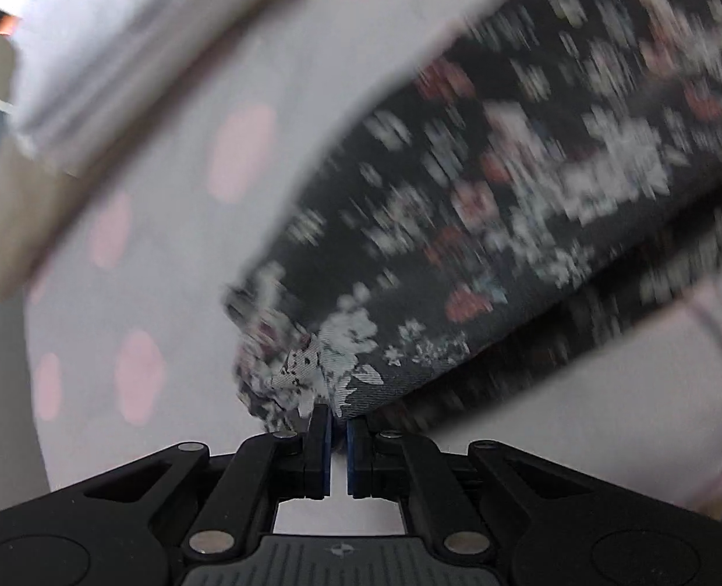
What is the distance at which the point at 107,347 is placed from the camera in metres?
0.308

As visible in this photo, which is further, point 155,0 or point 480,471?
point 155,0

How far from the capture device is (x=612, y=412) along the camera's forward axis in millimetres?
151

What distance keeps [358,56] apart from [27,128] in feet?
0.913

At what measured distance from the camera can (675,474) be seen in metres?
0.132

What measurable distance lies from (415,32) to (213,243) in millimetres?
188

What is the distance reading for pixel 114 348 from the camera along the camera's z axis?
0.990ft

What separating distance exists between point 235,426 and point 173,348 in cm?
7.6

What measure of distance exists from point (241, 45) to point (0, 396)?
123.4cm

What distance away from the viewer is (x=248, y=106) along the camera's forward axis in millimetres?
283

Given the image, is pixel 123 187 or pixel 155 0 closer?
pixel 155 0

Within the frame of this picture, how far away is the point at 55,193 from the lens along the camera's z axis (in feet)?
1.158

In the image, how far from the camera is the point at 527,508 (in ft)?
0.208

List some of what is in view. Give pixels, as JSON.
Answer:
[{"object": "dark floral garment", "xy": [484, 203]}]

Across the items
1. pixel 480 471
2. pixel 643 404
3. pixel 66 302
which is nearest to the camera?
pixel 480 471

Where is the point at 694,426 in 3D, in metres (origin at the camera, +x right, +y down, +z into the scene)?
(0.139, 0.053, 0.133)

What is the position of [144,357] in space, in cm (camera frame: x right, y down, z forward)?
(-15.6, 4.6, 28.1)

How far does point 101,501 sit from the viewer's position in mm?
59
